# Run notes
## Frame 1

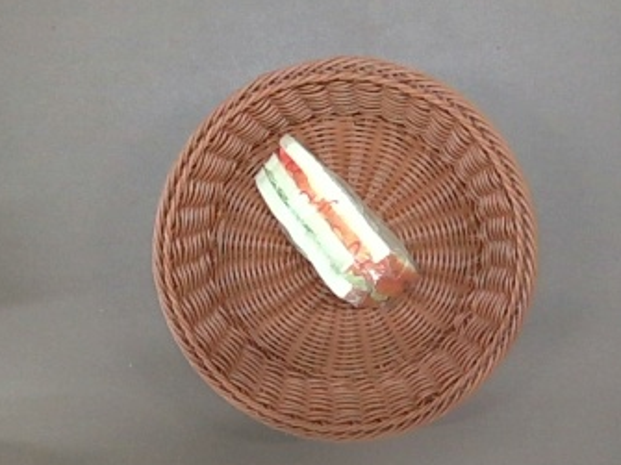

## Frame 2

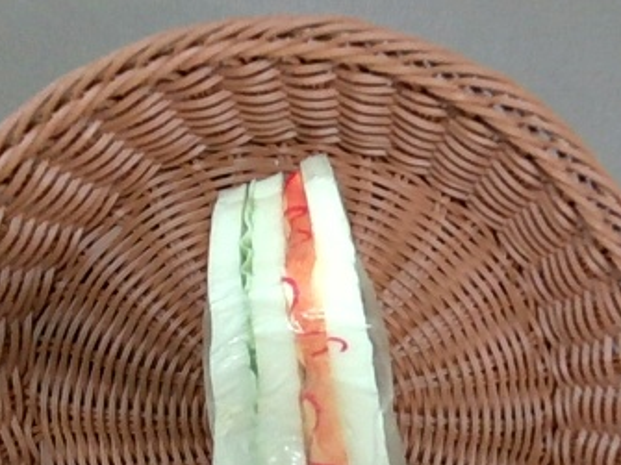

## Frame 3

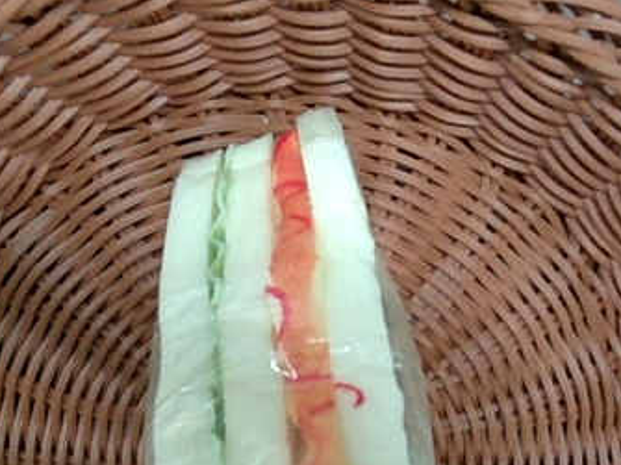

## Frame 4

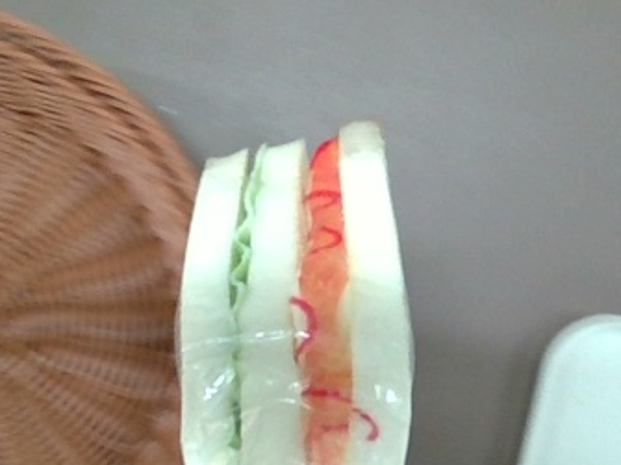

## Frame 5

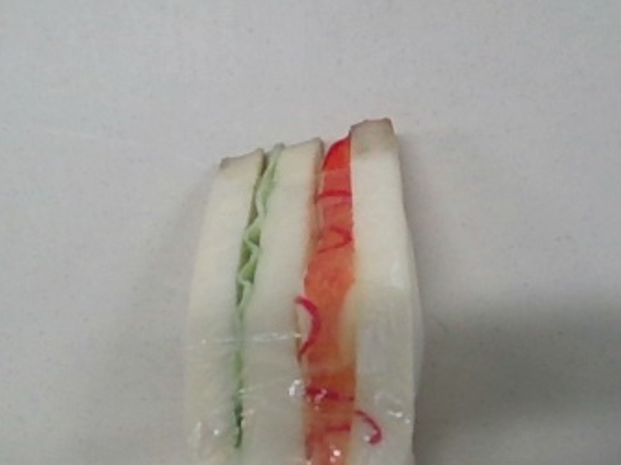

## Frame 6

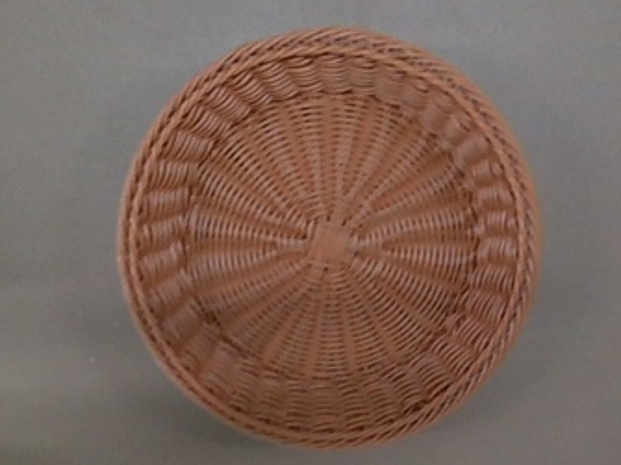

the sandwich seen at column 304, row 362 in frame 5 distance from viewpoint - 13.8 cm
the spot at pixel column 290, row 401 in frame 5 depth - 13.4 cm
